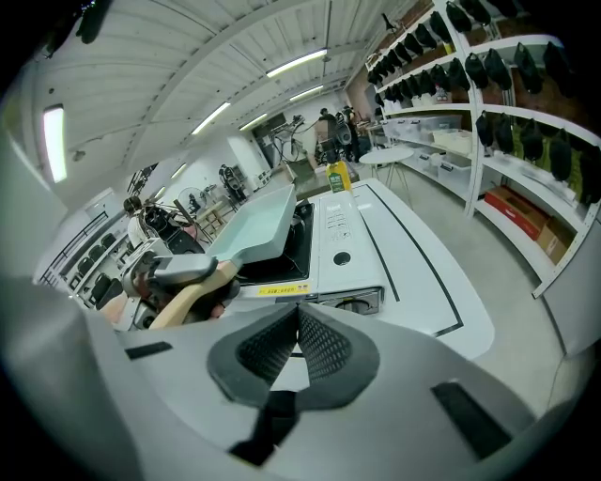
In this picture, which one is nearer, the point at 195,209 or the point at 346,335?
the point at 346,335

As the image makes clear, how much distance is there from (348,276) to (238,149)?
210.11 inches

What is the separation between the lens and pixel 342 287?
0.507 feet

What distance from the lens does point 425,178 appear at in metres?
1.635

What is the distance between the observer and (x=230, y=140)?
3862 millimetres

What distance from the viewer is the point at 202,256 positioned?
5.32 inches

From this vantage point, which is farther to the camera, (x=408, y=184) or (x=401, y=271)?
(x=408, y=184)

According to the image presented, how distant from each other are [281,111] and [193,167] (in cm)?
352.7

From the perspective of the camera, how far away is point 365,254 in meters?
0.175

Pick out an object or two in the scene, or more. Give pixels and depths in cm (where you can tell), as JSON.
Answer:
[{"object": "stove", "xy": [343, 244], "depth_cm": 20.4}, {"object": "pan", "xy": [258, 221]}]

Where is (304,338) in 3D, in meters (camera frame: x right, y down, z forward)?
(0.003, 0.075, 0.091)

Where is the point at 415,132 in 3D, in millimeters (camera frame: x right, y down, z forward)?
(1495, -1346, 1286)

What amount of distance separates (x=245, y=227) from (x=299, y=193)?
86.3cm

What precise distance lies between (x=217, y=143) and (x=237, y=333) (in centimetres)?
558.3

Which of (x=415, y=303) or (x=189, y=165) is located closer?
(x=415, y=303)

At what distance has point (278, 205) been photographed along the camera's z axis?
343mm

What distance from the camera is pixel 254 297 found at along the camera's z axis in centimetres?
19.7

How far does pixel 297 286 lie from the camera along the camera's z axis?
183 millimetres
